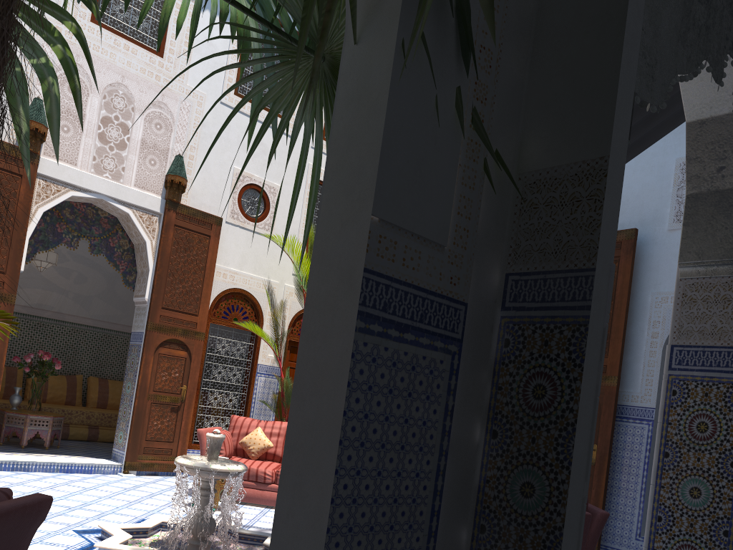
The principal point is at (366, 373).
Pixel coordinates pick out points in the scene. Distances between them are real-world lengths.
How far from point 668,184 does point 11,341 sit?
675 cm

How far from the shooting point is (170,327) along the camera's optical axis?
5795 mm

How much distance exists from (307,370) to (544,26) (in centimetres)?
114

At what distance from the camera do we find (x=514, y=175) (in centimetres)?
160

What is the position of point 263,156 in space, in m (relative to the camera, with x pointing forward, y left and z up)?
(6.44, 1.06, 2.24)

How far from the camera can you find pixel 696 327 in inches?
89.1

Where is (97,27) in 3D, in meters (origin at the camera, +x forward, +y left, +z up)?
(5.26, 2.26, 2.91)

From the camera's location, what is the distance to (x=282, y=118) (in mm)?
1966

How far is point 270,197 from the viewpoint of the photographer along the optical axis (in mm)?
6528

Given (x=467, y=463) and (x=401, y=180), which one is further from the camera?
(x=467, y=463)

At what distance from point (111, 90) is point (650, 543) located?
5.40 m

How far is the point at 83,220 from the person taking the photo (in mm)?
5535

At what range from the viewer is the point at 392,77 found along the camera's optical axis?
1.26 metres

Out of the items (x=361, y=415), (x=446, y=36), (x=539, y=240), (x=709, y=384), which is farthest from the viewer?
(x=709, y=384)

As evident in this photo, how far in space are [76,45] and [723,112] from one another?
16.5 feet

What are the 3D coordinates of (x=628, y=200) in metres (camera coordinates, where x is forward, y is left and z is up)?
(4.94, -2.07, 1.37)

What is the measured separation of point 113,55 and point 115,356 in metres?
3.65

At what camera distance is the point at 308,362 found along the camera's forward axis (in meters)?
1.13

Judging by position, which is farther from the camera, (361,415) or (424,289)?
(424,289)

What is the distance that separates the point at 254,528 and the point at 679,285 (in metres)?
3.03

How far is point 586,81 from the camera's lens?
1.49 metres

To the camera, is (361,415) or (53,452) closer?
(361,415)

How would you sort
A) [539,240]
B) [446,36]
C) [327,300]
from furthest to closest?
[539,240]
[446,36]
[327,300]
